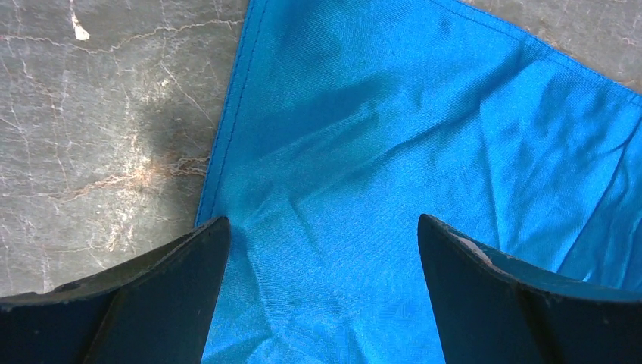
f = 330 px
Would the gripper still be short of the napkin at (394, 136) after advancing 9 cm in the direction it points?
No
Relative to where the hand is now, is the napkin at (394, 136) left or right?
Right
